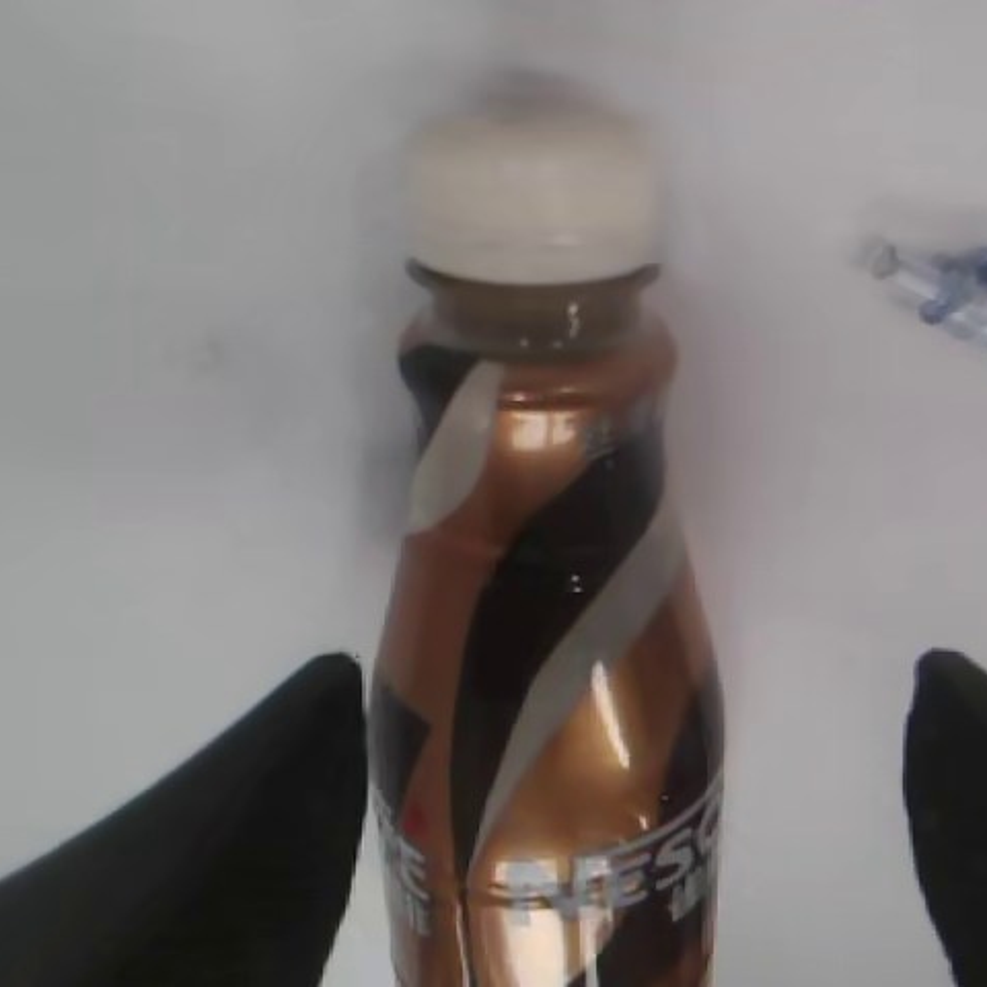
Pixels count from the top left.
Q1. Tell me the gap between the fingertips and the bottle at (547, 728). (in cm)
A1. 2.0 cm

